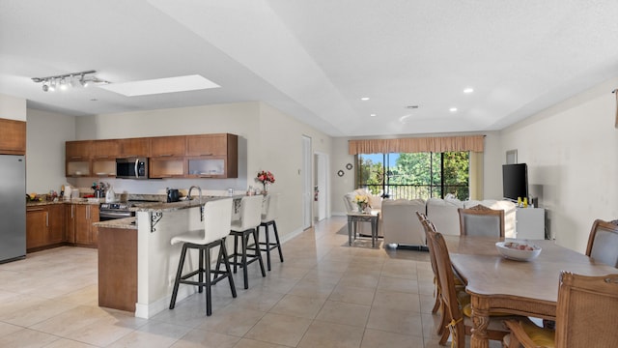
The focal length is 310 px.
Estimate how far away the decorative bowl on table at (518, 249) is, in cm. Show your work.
Endpoints: (495, 245), (541, 250)
Physical span ≈ 33.1 cm
Span in the image = √((541 - 495)² + (250 - 245)²) = 46 px
Depth = focal length · physical span / span in the image = 310 · 33.1 / 46 = 223.1 cm
